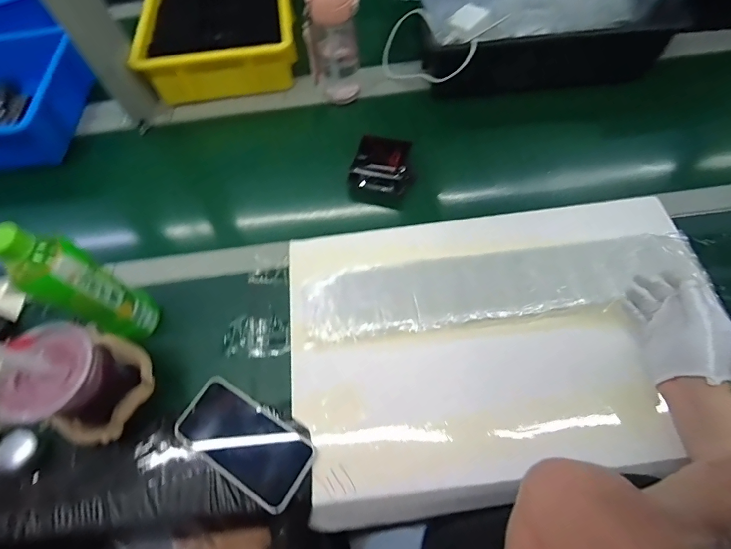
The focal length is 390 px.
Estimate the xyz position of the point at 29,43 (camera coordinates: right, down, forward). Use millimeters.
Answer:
(-675, -463, 781)

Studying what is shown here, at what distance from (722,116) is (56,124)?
45.88 inches

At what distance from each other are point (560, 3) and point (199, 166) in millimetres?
709

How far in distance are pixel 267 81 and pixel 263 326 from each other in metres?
0.464

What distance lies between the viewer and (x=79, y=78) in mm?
706

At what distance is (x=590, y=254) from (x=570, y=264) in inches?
1.23

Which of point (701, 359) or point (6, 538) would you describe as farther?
point (6, 538)

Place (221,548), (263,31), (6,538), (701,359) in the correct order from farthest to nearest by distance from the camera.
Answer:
1. (263,31)
2. (221,548)
3. (6,538)
4. (701,359)

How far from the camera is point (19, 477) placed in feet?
1.413

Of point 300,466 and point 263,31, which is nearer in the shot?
point 300,466

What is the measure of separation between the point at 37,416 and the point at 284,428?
23.4cm

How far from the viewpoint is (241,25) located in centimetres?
86.5

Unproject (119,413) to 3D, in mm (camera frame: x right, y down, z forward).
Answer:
(-280, 158, 441)

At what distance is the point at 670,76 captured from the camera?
694mm

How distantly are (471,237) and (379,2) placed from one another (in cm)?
49.9

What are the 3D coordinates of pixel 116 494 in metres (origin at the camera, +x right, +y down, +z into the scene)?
(-0.274, 0.241, 0.427)

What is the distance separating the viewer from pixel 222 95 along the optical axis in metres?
0.701

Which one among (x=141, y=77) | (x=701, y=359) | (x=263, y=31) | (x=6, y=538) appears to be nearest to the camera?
(x=701, y=359)

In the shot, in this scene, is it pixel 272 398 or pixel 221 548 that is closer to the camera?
pixel 272 398

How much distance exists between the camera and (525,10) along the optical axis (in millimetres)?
639

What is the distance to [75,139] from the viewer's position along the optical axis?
0.683 m

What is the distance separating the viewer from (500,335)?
0.494 meters

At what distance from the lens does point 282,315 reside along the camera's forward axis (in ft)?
1.728
